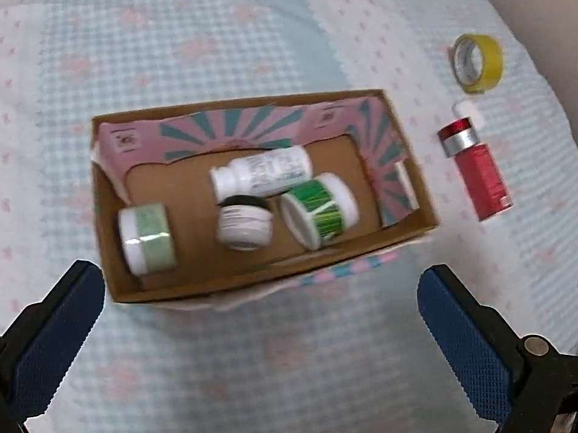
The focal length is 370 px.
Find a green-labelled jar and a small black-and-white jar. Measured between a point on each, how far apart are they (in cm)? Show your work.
Green-labelled jar: at (320, 211), depth ≈ 36.9 cm
Small black-and-white jar: at (242, 223), depth ≈ 36.0 cm
Offset in the image plane ≈ 7.8 cm
Depth offset = 36.9 - 36.0 = 0.9 cm
Total distance = sqrt(offset in the image plane^2 + depth offset^2) = sqrt(7.8^2 + 0.9^2) = 7.9 cm
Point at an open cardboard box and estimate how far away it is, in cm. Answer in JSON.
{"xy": [183, 189], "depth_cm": 40.6}
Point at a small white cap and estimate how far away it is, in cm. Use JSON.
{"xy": [468, 111], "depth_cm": 53.9}
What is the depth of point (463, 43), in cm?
55.8
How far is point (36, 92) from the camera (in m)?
0.411
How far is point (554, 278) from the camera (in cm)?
43.0
